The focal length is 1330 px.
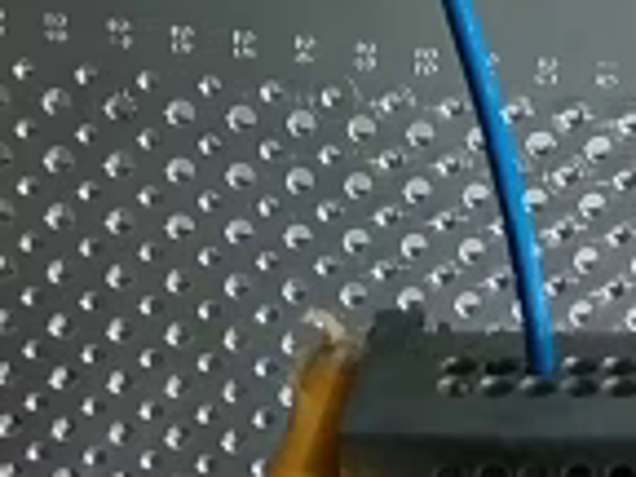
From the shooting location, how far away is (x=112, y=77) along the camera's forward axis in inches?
17.98

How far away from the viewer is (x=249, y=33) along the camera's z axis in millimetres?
444

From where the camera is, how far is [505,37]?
16.93 inches

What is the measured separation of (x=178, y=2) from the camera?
17.51 inches

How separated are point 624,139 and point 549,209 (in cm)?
3.6

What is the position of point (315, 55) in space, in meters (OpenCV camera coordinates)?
(-0.001, -0.060, 0.443)

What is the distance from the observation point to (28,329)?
0.491m

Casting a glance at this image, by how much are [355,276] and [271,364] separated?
4.7 centimetres

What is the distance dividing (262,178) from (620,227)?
0.402 ft

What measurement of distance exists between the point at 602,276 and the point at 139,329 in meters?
0.163

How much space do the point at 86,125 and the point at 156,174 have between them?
1.08 inches

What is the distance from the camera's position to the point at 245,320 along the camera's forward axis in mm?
478

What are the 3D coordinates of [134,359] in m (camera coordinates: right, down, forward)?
(-0.063, 0.043, 0.489)

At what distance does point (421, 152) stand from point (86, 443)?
6.49 inches

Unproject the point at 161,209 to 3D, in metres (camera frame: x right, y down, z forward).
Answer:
(-0.052, -0.010, 0.469)

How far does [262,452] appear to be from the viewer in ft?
1.620

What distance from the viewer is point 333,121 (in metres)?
0.449

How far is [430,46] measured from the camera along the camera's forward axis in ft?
1.429
